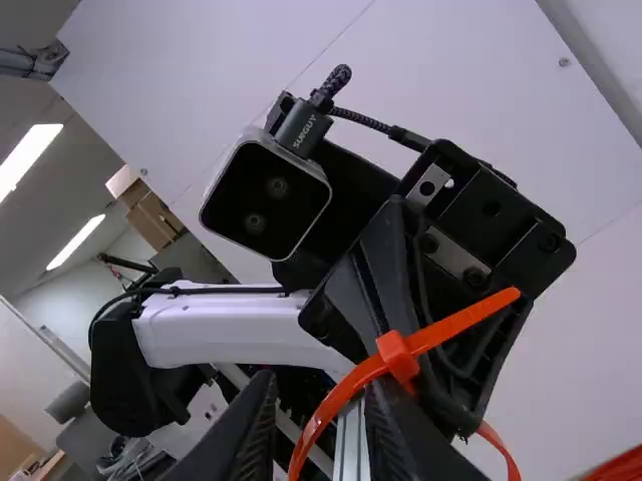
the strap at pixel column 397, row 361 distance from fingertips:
2 cm
